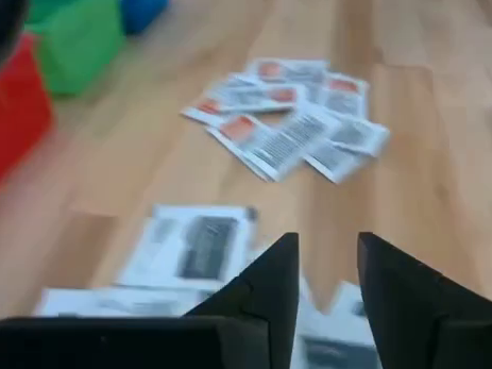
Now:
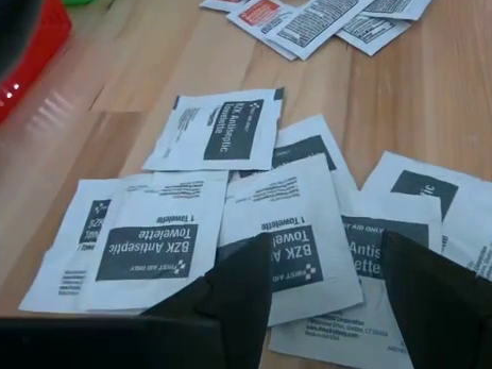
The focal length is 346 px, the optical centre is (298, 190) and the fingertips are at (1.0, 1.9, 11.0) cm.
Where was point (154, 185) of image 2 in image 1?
[126, 301]
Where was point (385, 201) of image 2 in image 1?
[346, 322]
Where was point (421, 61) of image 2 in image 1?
[377, 194]
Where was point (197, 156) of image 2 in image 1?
[169, 273]
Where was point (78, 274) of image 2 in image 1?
out of view
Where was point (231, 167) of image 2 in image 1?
[201, 287]
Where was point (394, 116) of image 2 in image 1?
[353, 246]
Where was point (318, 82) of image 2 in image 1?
[287, 205]
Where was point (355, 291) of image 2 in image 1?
out of view
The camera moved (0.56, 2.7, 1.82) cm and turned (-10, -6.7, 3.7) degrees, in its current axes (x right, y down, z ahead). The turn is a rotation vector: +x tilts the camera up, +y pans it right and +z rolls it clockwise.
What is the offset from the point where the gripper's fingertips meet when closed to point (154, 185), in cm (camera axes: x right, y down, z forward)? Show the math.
Same point in image 1: (126, 301)
Lens distortion: small
Without the rotation = (126, 301) rotated by (10, 6.7, -3.7) degrees = (184, 242)
Shift in y = 242 − 185 = 57 px
Pixels from centre = 242 − 190 = 52 px
Depth = (focal length × move down − pixels from centre × move ahead) / shift = (346 × 2.7 − 52 × 1.82) / 57 = (934.2 − 94.64) / 57 = 839.56 / 57 = 14.7 cm
Right of the camera = (x − centre x) × depth / focal length = (154 − 298) × 14.7 / 346 = -6.1 cm
Down from the camera = (y − centre y) × depth / focal length = (185 − 190) × 14.7 / 346 = -0.2 cm
From the fingertips = (right, down, depth) − fingertips = (-6.1, -0.2, 14.7) − (1.0, 1.9, 11.0) = (-7.1, -2.1, 3.7) cm
Between the fingers? no
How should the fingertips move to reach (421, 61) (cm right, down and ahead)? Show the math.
Same point in image 1: (377, 194)
Lens distortion: small
Without the rotation = (377, 194) rotated by (10, 6.7, -3.7) degrees = (421, 125)
Shift in y = 125 − 61 = 64 px
Pixels from centre = 125 − 190 = -65 px
Depth = (focal length × move down − pixels from centre × move ahead) / shift = (346 × 2.7 − (-65) × 1.82) / 64 = (934.2 − (-118.3)) / 64 = 1052.5 / 64 = 16.4 cm
Right of the camera = (x − centre x) × depth / focal length = (421 − 298) × 16.4 / 346 = 5.8 cm
Down from the camera = (y − centre y) × depth / focal length = (61 − 190) × 16.4 / 346 = -6.1 cm
From the fingertips = (right, down, depth) − fingertips = (5.8, -6.1, 16.4) − (1.0, 1.9, 11.0) = (4.8, -8.0, 5.4) cm
Between the fingers? no
